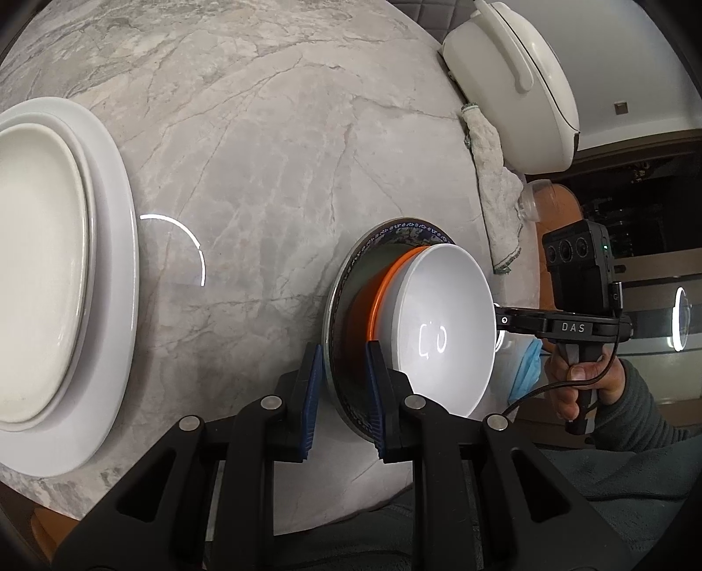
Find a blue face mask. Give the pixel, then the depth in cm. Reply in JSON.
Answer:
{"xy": [526, 364], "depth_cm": 39.3}

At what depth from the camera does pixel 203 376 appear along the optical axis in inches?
5.30

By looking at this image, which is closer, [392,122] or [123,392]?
[123,392]

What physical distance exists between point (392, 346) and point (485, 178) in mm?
330

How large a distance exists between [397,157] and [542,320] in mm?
197

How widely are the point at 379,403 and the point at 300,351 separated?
0.10 meters

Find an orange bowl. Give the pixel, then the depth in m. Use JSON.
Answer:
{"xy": [386, 281], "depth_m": 0.134}

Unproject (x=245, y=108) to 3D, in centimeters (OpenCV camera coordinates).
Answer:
(-7.0, -12.5, 15.8)

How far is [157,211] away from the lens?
125 mm

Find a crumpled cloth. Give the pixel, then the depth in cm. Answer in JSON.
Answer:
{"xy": [496, 189], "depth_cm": 33.6}

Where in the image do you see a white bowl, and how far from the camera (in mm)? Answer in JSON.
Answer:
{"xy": [438, 316], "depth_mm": 174}

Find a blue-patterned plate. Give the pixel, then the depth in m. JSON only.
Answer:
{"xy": [408, 229], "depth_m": 0.159}

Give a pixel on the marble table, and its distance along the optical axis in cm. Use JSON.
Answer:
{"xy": [263, 153], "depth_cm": 16.5}

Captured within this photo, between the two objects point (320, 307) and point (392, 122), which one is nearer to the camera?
point (320, 307)

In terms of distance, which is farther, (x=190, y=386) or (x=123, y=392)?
(x=190, y=386)

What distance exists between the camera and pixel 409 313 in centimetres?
16.4

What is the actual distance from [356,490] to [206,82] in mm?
351

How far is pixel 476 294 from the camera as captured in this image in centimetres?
17.3

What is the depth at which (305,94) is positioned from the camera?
0.616ft

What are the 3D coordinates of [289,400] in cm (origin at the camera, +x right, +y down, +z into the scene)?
(-1.7, 3.9, 8.1)

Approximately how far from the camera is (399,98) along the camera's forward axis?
0.860ft

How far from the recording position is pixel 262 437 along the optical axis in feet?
0.20

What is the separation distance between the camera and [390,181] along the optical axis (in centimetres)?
23.3
